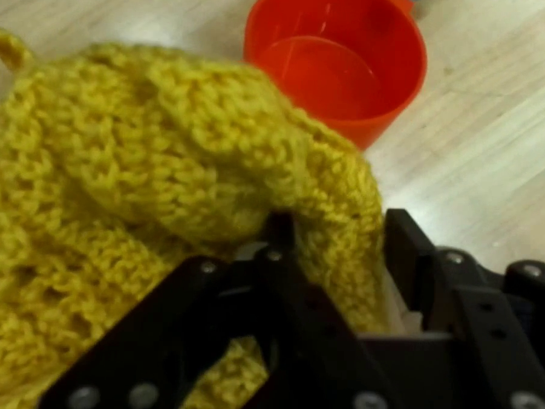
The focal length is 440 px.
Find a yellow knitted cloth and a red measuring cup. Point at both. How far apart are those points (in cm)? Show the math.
Yellow knitted cloth: at (54, 192), depth: about 13.6 cm
Red measuring cup: at (333, 40), depth: about 18.8 cm
Offset across the image: about 11.4 cm
Depth offset = 18.8 - 13.6 = 5.2 cm
Distance = sqrt(offset across the image^2 + depth offset^2) = sqrt(11.4^2 + 5.2^2) = 12.5 cm
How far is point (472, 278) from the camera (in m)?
0.12
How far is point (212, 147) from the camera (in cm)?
11.8
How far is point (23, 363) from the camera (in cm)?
14.4
